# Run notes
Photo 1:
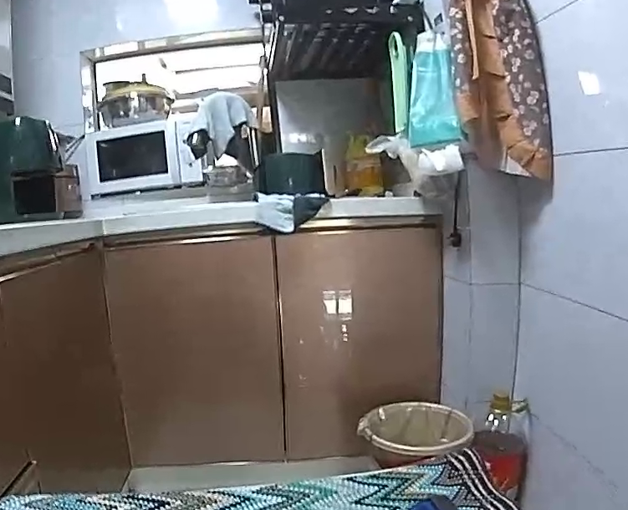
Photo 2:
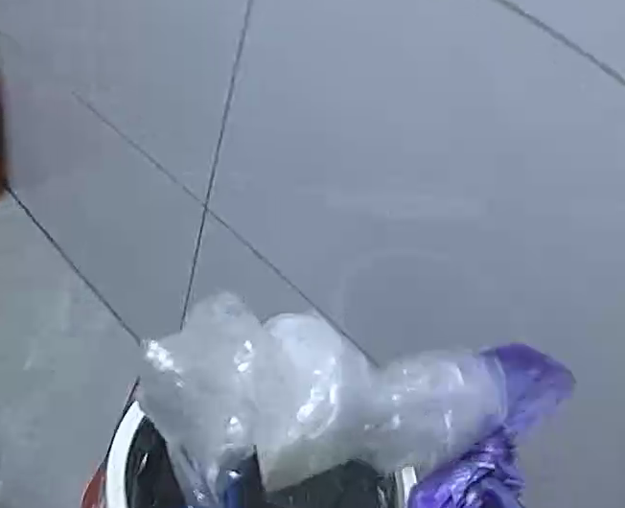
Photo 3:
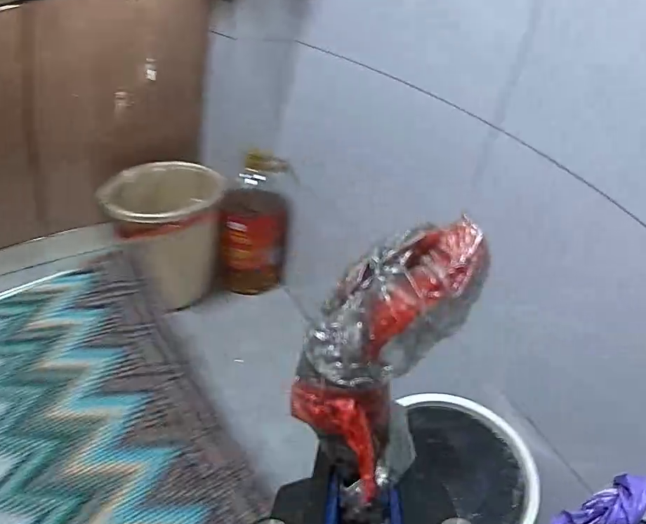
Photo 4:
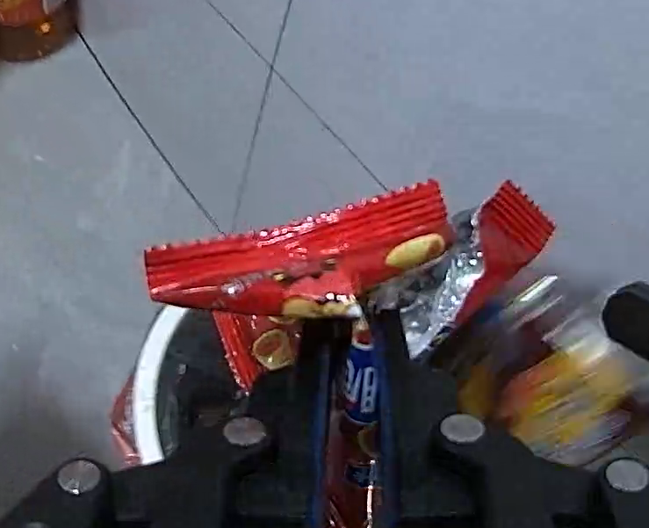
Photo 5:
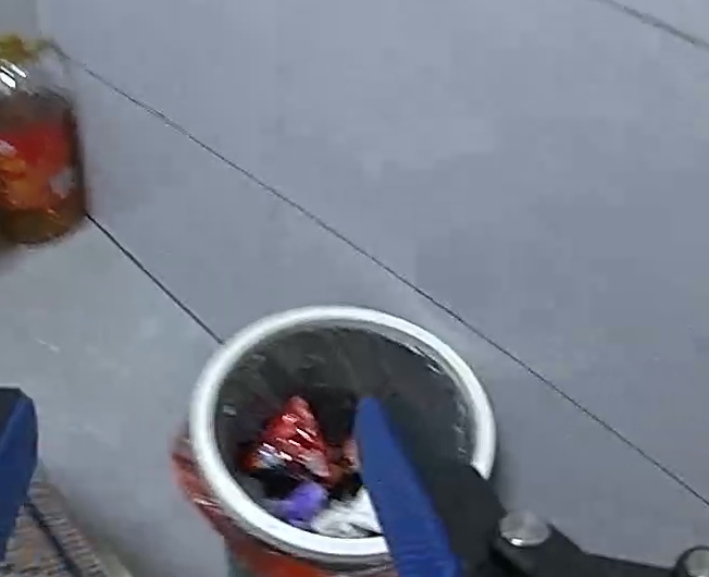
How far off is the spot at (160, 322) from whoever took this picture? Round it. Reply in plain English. The estimated depth of the spot at (160, 322) from the camera is 3 feet.
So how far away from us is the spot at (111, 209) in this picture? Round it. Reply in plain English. The spot at (111, 209) lies at roughly 3 feet from the camera.
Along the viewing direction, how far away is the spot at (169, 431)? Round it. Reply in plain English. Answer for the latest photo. Looking through the camera, the spot at (169, 431) is about 3 feet away.
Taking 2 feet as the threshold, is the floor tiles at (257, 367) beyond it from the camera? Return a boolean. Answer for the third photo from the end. True
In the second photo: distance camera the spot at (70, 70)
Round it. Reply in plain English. The camera sees the spot at (70, 70) at a depth of 2 feet.
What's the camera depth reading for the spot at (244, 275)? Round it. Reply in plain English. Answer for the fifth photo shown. The depth of the spot at (244, 275) is 3 feet.
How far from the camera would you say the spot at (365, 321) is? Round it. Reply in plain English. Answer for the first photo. The spot at (365, 321) lies at roughly 4 feet from the camera.
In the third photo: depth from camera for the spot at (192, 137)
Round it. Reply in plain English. The spot at (192, 137) lies at roughly 4 feet from the camera.
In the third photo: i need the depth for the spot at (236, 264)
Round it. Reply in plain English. The estimated depth of the spot at (236, 264) from the camera is 3 feet.
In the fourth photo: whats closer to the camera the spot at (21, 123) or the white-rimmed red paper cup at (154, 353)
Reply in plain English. Out of the spot at (21, 123) and the white-rimmed red paper cup at (154, 353), closest to the camera is the white-rimmed red paper cup at (154, 353).
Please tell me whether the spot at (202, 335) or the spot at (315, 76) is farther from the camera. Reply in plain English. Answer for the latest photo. Between the spot at (202, 335) and the spot at (315, 76), the more distant from the lens is the spot at (202, 335).
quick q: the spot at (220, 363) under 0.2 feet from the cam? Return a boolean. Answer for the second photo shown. False
